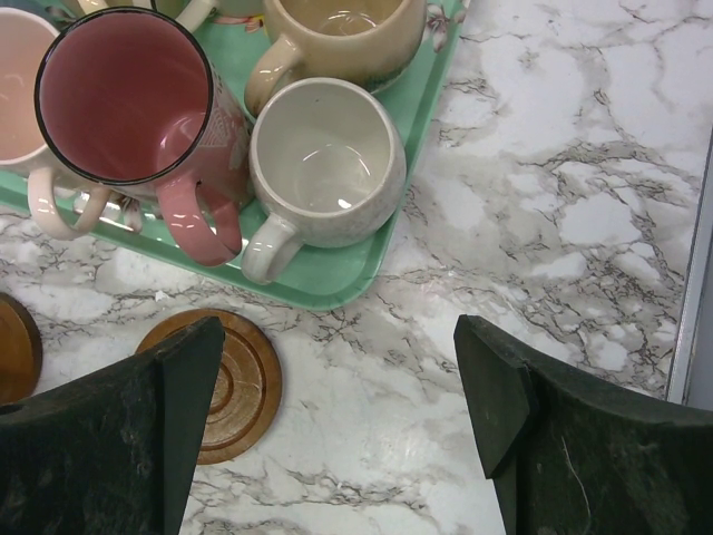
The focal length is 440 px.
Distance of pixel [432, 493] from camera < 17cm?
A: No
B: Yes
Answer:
A
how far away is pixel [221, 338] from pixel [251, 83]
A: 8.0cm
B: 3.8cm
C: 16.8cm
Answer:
C
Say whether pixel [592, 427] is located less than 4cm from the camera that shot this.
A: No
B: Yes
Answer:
A
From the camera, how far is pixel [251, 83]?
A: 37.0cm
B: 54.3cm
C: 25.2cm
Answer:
C
